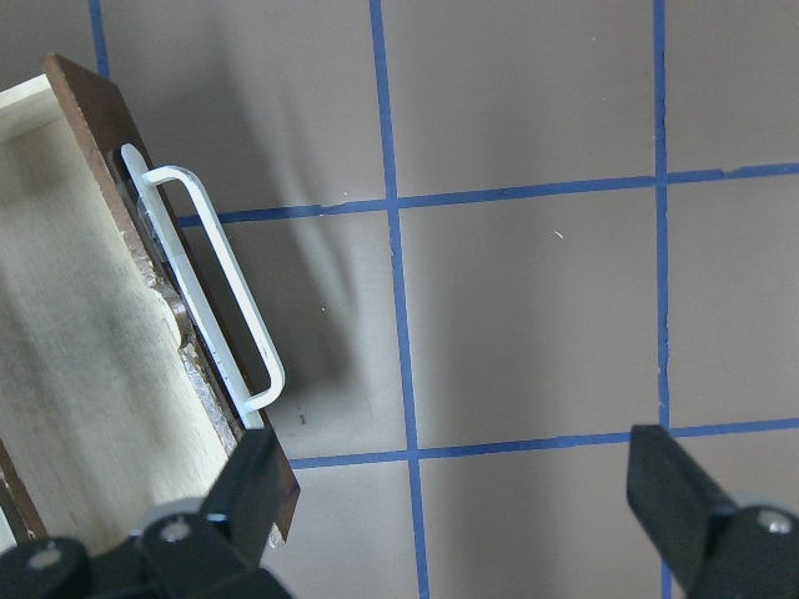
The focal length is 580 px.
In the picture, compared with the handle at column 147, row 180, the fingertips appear lower.
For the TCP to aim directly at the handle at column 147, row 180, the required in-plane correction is 18.0 centimeters left and 6.8 centimeters up.
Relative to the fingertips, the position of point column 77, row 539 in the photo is lower.
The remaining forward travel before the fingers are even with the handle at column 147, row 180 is 22.0 centimeters.
